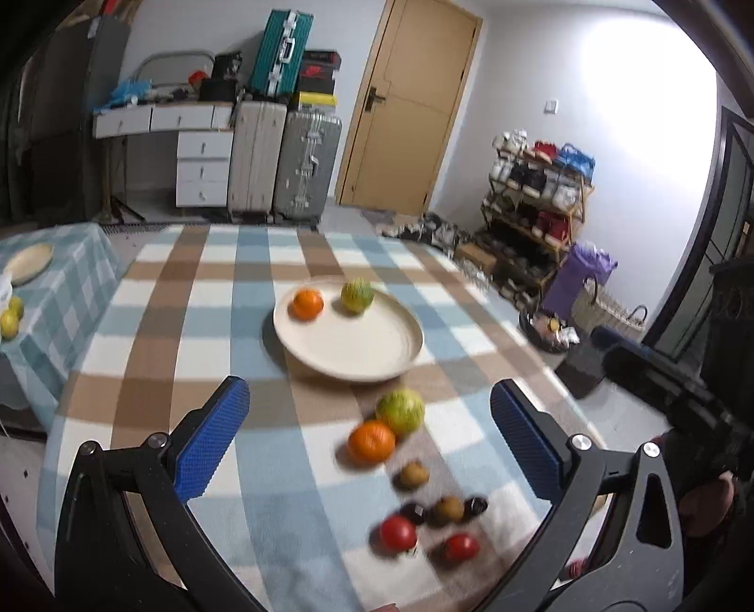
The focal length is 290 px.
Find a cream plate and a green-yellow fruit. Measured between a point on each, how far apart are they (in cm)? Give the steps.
Cream plate: pixel (375, 345), depth ≈ 38.8 cm
Green-yellow fruit: pixel (357, 294), depth ≈ 41.8 cm
Difference in the image plane ≈ 7.3 cm
Depth difference = 41.8 - 38.8 = 3.0 cm
Distance = √(difference in the image plane² + depth difference²) = √(7.3² + 3.0²) = 7.9 cm
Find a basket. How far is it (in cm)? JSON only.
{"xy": [595, 307], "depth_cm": 86.8}
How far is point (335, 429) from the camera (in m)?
0.27
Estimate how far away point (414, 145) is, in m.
2.29
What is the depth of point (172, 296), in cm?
35.7
